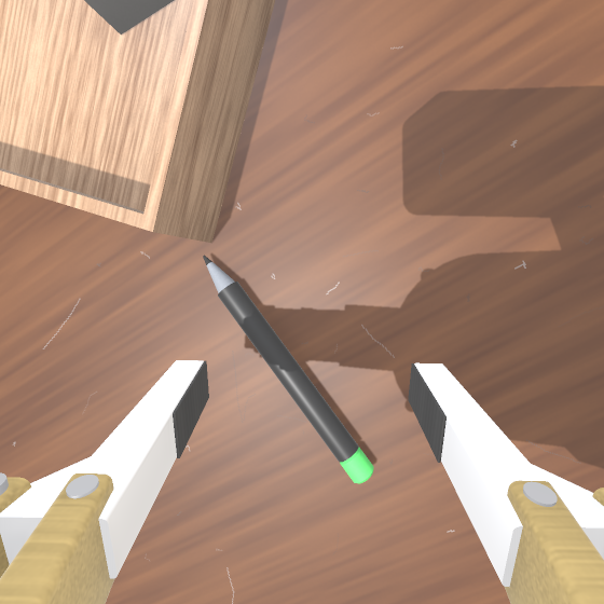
> What's the camera depth reading for the point at column 201, row 200? No need to be exact.
0.13m
> What's the camera depth reading for the pen at column 291, row 375? No need to be exact.
0.14m
> Estimate, in the real 3D scene, the distance from the pen at column 291, row 375 to the point at column 282, row 277. No need to be exact.
0.04m
> Measure how far the point at column 332, row 424 and the point at column 103, row 224 are from each other. No need to be exact.
0.12m
